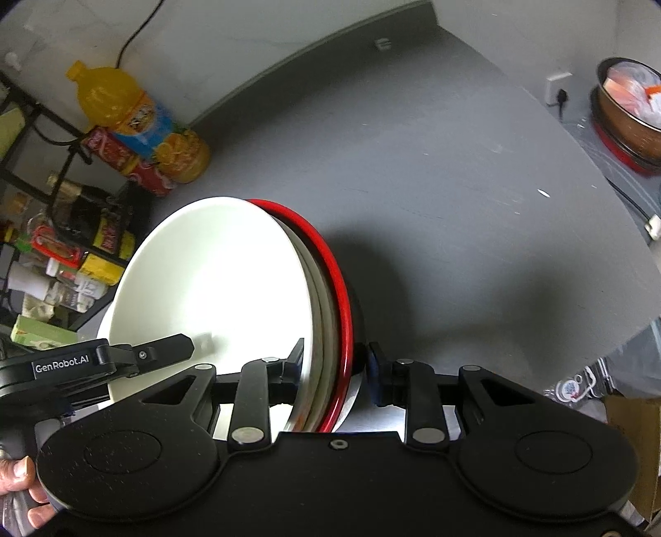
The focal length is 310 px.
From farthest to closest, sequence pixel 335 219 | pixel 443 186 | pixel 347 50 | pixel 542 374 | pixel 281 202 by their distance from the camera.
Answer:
pixel 347 50, pixel 281 202, pixel 335 219, pixel 443 186, pixel 542 374

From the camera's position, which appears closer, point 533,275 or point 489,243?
point 533,275

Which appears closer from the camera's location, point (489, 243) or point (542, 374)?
point (542, 374)

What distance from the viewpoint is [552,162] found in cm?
20.9

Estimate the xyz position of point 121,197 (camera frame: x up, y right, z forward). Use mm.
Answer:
(132, -376, 426)

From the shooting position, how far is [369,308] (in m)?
0.241

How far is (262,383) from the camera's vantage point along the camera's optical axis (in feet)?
0.268

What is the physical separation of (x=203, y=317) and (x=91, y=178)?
0.445 metres

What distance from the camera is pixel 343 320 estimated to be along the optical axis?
5.10 inches

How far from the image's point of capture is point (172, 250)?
177mm

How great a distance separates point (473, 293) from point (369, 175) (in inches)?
5.88

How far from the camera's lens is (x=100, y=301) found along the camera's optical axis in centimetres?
43.9

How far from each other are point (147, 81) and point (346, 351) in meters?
0.474

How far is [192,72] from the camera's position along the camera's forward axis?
0.344m

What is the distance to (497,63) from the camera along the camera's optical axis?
419 millimetres

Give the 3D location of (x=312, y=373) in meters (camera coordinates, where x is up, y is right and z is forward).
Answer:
(-0.036, -0.009, 0.107)

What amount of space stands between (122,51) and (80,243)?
273mm

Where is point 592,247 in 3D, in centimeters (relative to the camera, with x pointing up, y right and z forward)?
(1.9, 19.6, 17.5)

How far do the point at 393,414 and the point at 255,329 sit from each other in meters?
0.116

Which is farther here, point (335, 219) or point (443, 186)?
point (335, 219)

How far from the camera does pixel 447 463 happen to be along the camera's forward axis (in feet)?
0.156

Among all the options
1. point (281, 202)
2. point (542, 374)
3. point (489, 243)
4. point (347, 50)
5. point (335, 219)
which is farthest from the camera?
point (347, 50)

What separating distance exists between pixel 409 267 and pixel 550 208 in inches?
5.08
